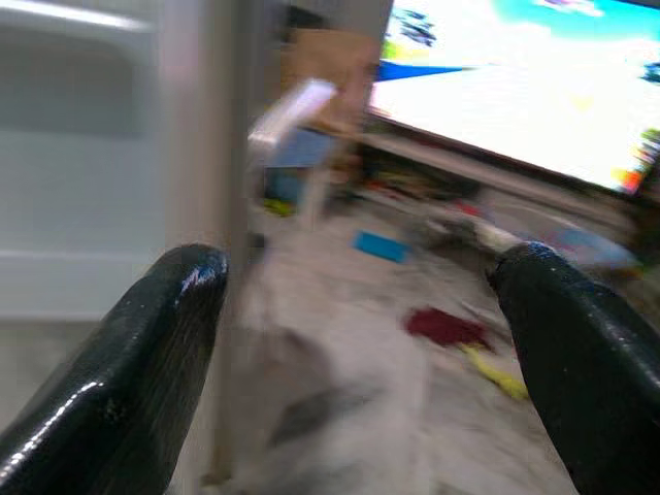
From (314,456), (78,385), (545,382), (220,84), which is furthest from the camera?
(314,456)

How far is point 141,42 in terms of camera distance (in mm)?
235

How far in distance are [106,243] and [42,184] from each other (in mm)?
67

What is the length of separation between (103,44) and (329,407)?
899 mm

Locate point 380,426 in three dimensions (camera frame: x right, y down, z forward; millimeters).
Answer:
(119, 431, 977)

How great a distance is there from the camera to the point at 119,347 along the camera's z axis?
6.0 cm

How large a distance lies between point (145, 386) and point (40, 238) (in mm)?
364

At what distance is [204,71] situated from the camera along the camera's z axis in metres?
0.239

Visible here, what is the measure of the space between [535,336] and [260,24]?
0.273 m

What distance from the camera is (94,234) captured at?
355mm

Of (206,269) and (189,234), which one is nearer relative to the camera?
(206,269)

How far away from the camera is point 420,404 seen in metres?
1.053

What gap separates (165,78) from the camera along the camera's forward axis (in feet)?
0.824

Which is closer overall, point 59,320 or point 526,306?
point 526,306

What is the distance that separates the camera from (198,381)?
83mm

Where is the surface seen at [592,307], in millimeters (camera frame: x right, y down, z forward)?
(45, 11, 70)

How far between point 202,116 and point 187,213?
0.243 feet

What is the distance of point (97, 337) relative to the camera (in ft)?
0.202

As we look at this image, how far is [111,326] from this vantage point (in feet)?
0.209

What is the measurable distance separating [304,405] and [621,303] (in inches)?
38.80

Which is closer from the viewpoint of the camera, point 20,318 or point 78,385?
point 78,385

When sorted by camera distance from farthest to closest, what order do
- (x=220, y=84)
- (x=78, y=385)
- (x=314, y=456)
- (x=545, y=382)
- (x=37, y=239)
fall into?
(x=314, y=456) > (x=37, y=239) > (x=220, y=84) > (x=545, y=382) > (x=78, y=385)

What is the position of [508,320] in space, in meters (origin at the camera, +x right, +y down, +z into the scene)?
(0.042, 0.018, 0.096)
